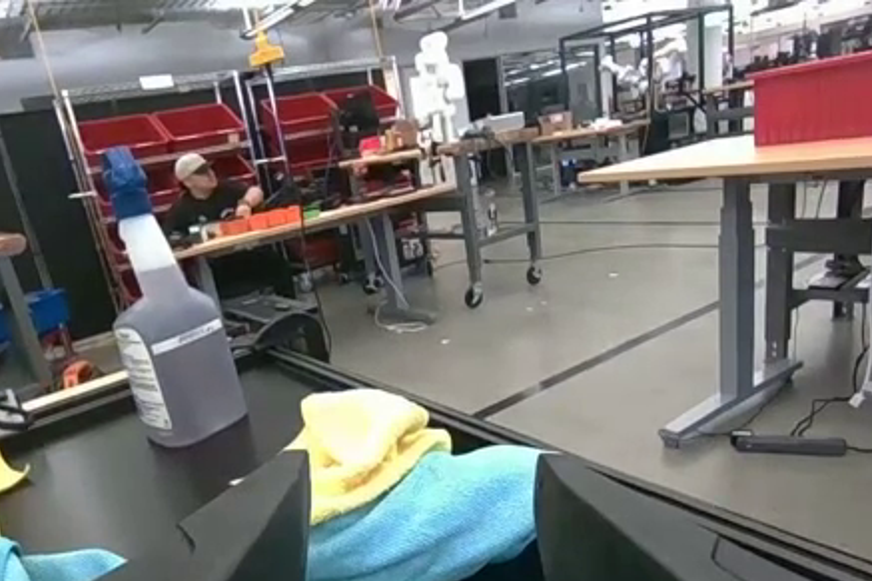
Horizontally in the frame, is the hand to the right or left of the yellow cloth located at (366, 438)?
Right.
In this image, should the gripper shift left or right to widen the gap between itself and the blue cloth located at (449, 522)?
Left.
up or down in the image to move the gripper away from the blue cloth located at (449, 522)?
Up.
